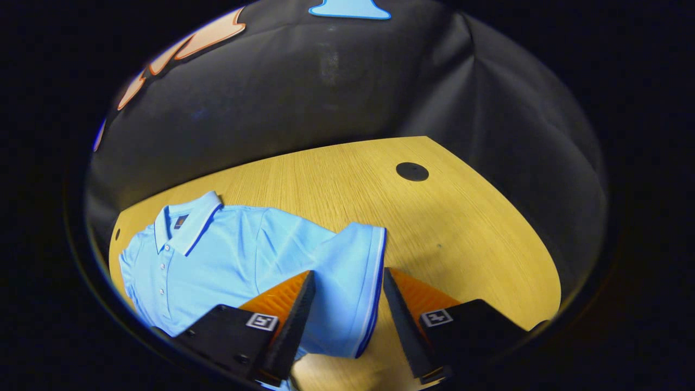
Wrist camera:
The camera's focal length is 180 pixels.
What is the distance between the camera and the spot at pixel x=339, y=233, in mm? 174 millimeters
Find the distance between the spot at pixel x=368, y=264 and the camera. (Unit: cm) 14.7 centimeters
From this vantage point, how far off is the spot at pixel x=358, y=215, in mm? 199 millimeters
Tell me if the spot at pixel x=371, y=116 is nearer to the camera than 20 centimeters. no
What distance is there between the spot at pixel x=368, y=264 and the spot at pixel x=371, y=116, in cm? 32.2 centimeters
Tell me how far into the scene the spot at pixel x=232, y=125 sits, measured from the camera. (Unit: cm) 23.4 centimeters
